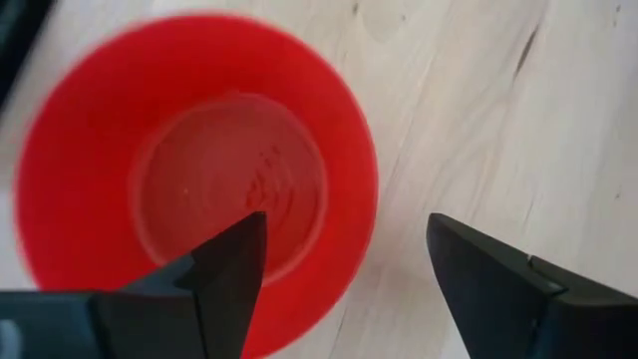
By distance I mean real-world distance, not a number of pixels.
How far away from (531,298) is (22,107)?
22.9 cm

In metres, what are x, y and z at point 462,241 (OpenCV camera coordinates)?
(0.038, 0.017, 0.085)

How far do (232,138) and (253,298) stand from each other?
104 millimetres

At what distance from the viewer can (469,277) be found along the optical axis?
3.21 inches

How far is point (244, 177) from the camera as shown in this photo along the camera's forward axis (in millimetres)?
174

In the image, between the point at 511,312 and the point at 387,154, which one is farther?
the point at 387,154

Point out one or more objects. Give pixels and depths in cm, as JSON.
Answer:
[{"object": "red bowl", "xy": [199, 171], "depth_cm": 17.3}]

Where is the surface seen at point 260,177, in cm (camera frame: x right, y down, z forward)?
(-3.1, 0.0, 17.3)

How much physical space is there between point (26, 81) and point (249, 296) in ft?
0.579

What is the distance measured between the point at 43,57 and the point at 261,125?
12.4 cm

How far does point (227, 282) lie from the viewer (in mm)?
70

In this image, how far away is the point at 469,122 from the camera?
18.7 cm

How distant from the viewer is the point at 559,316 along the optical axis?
0.182 feet

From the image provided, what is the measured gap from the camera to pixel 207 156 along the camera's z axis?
174 mm

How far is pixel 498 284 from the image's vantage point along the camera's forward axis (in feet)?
0.232

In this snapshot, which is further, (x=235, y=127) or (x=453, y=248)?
(x=235, y=127)

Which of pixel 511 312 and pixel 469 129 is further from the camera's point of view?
pixel 469 129

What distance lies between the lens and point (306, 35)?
19.3cm
